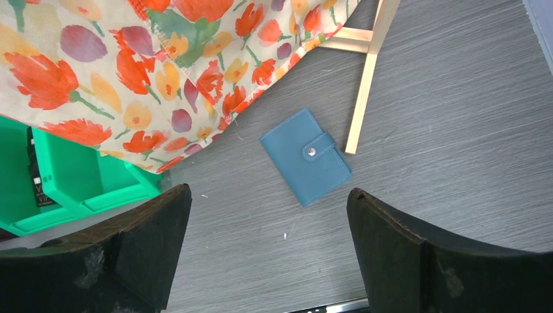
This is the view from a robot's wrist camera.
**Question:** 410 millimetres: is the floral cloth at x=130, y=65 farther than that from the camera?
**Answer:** no

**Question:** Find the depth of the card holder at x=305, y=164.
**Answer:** Somewhere near 343 millimetres.

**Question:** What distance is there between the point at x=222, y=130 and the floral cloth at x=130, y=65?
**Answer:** 139 millimetres

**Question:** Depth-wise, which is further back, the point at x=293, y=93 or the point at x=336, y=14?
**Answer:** the point at x=293, y=93

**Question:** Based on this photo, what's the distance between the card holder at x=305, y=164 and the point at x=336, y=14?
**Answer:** My estimate is 169 millimetres.

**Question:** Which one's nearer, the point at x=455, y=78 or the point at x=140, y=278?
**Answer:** The nearer one is the point at x=140, y=278.

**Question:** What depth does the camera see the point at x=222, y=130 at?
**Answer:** Estimated at 317 millimetres.

